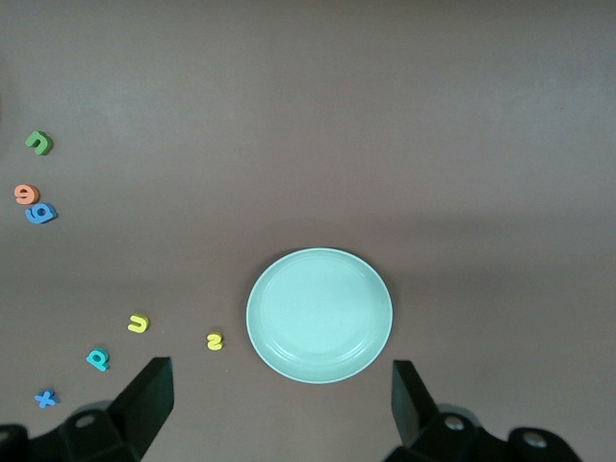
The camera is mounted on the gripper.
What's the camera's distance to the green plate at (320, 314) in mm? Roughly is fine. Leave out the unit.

524

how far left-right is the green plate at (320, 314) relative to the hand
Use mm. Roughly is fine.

right: 28

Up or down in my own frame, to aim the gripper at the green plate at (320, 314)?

down

